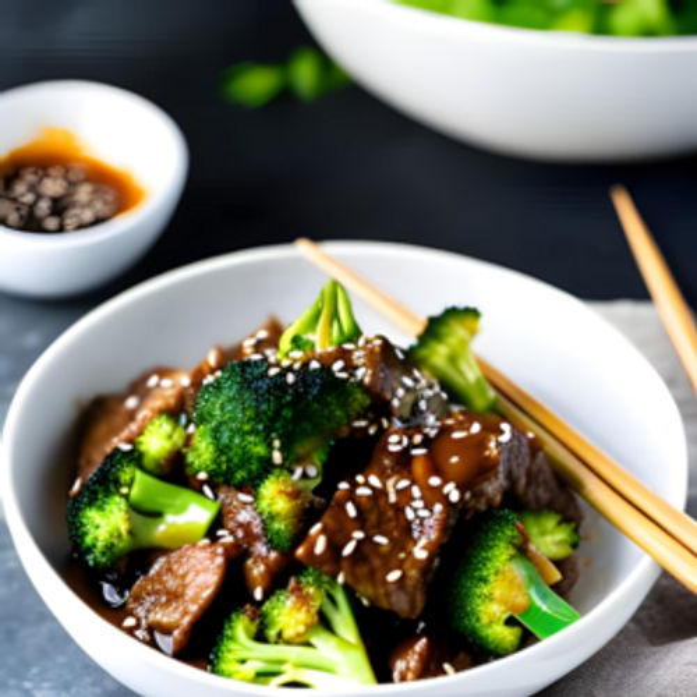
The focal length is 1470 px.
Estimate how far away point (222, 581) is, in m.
0.343
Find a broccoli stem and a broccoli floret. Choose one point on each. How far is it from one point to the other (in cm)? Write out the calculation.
Broccoli stem: at (167, 513), depth ≈ 36.3 cm
Broccoli floret: at (268, 420), depth ≈ 35.0 cm
Difference in the image plane ≈ 3.5 cm
Depth difference = 36.3 - 35.0 = 1.3 cm
Distance = √(difference in the image plane² + depth difference²) = √(3.5² + 1.3²) = 3.7 cm
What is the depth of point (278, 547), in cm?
34.3
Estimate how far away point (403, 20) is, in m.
0.466
